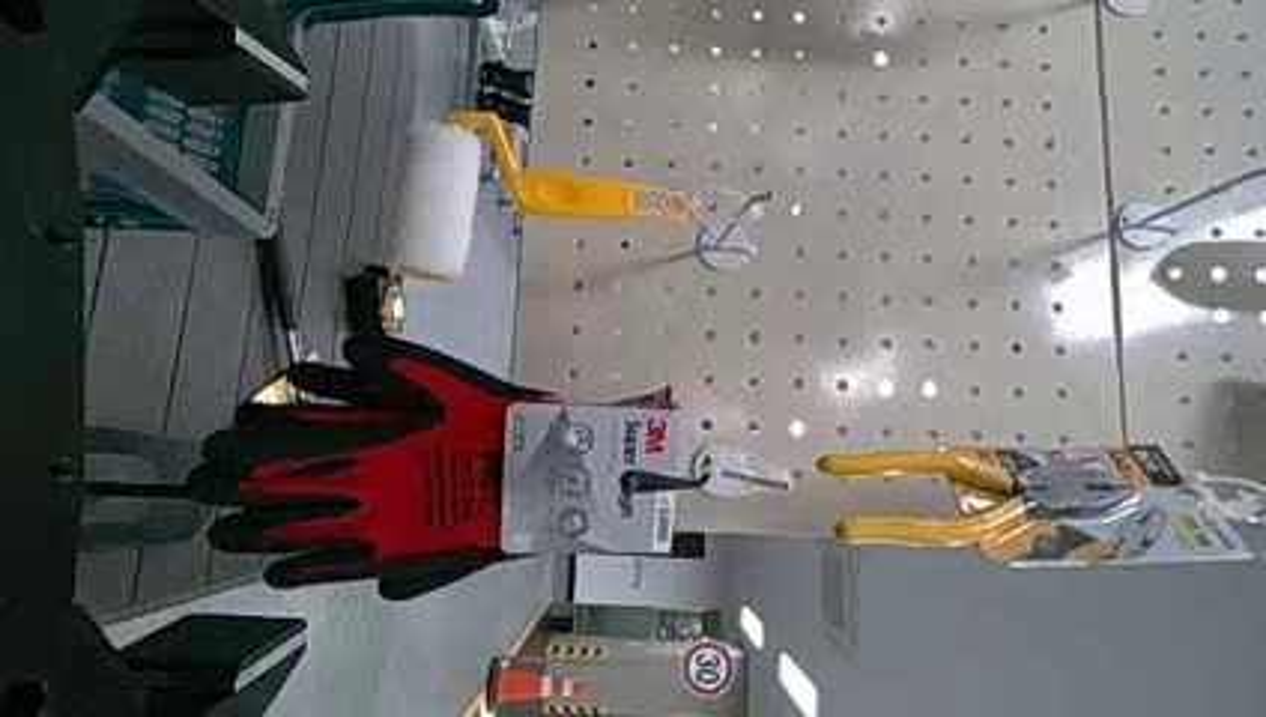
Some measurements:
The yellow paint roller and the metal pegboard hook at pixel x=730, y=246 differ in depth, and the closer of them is the yellow paint roller.
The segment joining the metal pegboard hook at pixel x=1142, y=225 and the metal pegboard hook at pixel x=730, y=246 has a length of 28.0 centimetres.
